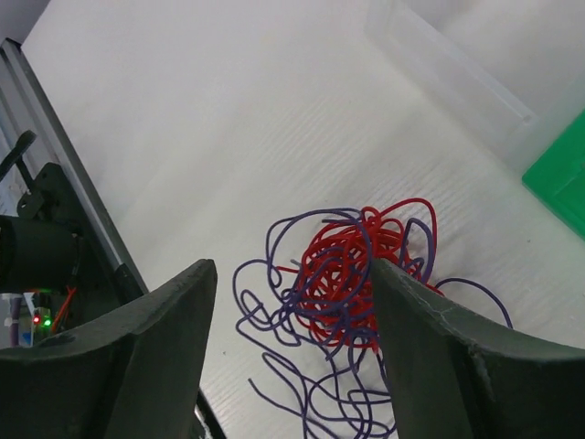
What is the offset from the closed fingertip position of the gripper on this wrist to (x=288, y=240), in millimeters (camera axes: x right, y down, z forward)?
(-2, -3, 117)

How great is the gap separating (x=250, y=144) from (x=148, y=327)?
222mm

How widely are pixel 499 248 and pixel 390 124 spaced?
0.314 feet

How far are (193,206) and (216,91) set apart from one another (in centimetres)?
9.3

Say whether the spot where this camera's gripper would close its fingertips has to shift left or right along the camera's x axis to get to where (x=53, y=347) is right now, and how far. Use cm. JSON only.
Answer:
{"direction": "left", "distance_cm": 4.0}

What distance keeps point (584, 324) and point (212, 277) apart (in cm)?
17.7

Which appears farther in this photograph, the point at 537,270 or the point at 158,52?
the point at 158,52

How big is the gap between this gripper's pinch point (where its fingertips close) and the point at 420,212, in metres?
0.11

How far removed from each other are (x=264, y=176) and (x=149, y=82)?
15.7 cm

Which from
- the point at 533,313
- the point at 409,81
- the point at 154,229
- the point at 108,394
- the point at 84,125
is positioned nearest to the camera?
the point at 108,394

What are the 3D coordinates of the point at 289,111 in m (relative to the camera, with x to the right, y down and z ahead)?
(-0.002, -0.077, 0.280)

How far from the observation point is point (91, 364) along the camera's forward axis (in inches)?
2.39

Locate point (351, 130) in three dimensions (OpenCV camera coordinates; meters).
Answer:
(0.038, -0.058, 0.255)

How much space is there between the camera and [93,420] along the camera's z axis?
0.206 feet

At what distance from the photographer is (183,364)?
0.352 feet

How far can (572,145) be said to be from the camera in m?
0.15

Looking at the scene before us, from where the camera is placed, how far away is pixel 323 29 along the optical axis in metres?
0.28

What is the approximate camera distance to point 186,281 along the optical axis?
116 mm

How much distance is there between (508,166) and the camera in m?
0.21

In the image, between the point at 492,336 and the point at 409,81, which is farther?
the point at 409,81

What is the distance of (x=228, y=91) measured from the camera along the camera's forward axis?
0.31 meters

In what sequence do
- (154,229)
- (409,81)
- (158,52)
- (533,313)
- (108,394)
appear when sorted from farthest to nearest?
(158,52), (154,229), (409,81), (533,313), (108,394)

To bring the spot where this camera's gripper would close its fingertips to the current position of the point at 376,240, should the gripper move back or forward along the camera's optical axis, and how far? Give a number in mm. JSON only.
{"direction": "forward", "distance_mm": 69}

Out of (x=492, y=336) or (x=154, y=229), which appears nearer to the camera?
(x=492, y=336)

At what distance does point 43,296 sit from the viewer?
0.36m

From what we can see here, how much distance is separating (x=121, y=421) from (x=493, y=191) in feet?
0.67

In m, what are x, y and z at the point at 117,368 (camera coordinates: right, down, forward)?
(-0.031, 0.026, 0.069)
